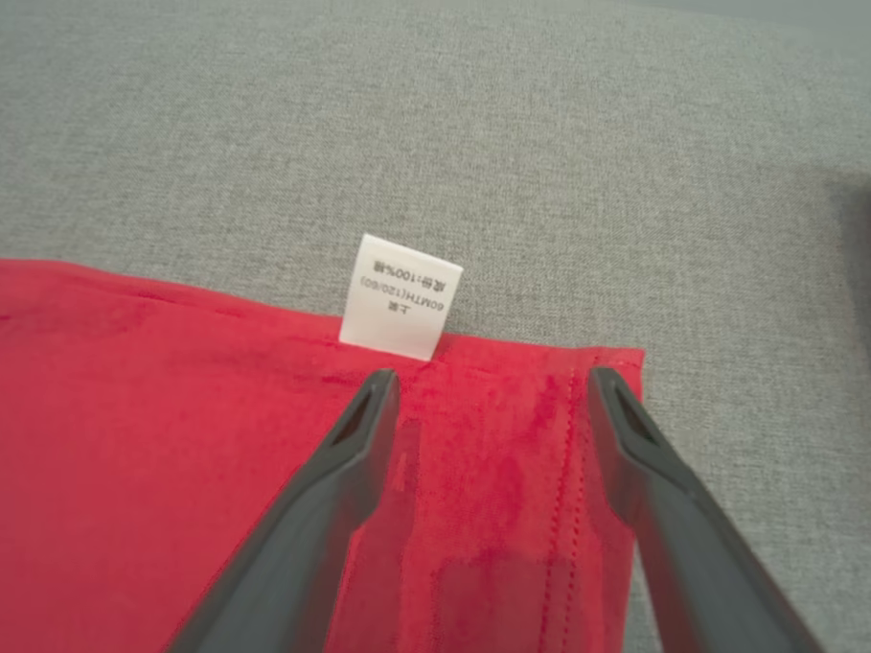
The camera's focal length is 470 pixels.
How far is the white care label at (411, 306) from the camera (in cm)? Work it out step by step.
Actual span ~ 2.6 cm
Edge pixels: (349, 286), (446, 318)
Span in the image = sqrt((446 - 349)**2 + (318 - 286)**2) = 102 px
Distance = focal length * actual span / span in the image = 470 * 2.6 / 102 = 12.0 cm
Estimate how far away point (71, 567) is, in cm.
11.2
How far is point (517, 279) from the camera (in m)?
0.16
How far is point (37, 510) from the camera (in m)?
0.12
